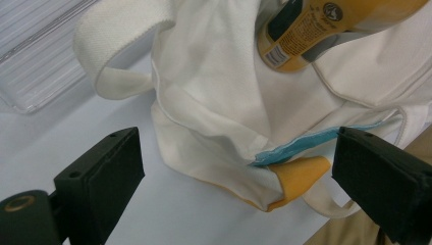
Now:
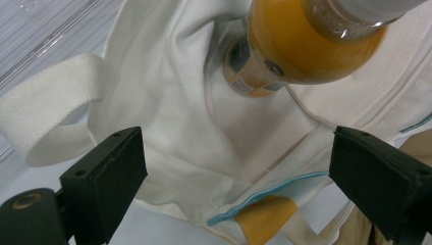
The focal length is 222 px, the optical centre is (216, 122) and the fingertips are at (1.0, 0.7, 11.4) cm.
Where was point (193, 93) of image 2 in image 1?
[244, 44]
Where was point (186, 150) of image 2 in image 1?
[227, 106]
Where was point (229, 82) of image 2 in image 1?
[262, 54]
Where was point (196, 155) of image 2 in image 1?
[235, 111]
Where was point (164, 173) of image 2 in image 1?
[205, 124]
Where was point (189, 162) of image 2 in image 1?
[228, 118]
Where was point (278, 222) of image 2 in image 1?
[312, 177]
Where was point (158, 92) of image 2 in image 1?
[204, 47]
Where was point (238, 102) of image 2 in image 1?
[268, 75]
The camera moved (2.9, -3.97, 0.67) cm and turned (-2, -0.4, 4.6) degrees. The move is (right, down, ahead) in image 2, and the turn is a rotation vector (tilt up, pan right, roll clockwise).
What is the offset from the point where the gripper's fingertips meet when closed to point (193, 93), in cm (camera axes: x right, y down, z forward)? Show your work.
In image 1: (244, 44)
Lens distortion: small
Without the rotation = (244, 44) rotated by (2, 0.4, -4.6) degrees = (239, 33)
Parallax in y = 33 - 93 = -60 px
Pixels from centre = 33 - 122 = -89 px
Depth = (focal length * move down - pixels from centre * move ahead) / parallax = (222 * (-3.97) - (-89) * 0.67) / (-60) = (-881.34 - (-59.63)) / (-60) = -821.71 / (-60) = 13.7 cm
Right of the camera = (x - centre x) * depth / focal length = (193 - 216) * 13.7 / 222 = -1.4 cm
Down from the camera = (y - centre y) * depth / focal length = (93 - 122) * 13.7 / 222 = -1.8 cm
From the fingertips = (right, down, depth) - fingertips = (-1.4, -1.8, 13.7) - (1.0, 0.7, 11.4) = (-2.4, -2.5, 2.3) cm
Between the fingers? no
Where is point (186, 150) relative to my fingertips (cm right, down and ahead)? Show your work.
In image 1: (227, 106)
Lens distortion: small
Without the rotation = (227, 106) rotated by (2, 0.4, -4.6) degrees = (227, 97)
Parallax in y = 97 - 150 = -53 px
Pixels from centre = 97 - 122 = -25 px
Depth = (focal length * move down - pixels from centre * move ahead) / parallax = (222 * (-3.97) - (-25) * 0.67) / (-53) = (-881.34 - (-16.75)) / (-53) = -864.59 / (-53) = 16.3 cm
Right of the camera = (x - centre x) * depth / focal length = (186 - 216) * 16.3 / 222 = -2.2 cm
Down from the camera = (y - centre y) * depth / focal length = (150 - 122) * 16.3 / 222 = 2.1 cm
From the fingertips = (right, down, depth) - fingertips = (-2.2, 2.1, 16.3) - (1.0, 0.7, 11.4) = (-3.2, 1.4, 4.9) cm
Between the fingers? no
